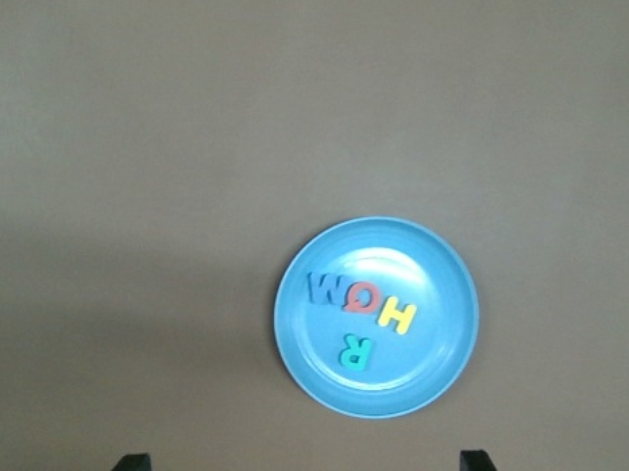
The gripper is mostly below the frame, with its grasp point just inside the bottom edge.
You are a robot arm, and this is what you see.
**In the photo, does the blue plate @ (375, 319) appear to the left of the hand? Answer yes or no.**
no

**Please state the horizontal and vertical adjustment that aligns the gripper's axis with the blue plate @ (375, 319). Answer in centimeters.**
right by 4.8, down by 3.2

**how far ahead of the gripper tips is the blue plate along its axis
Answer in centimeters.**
35.4

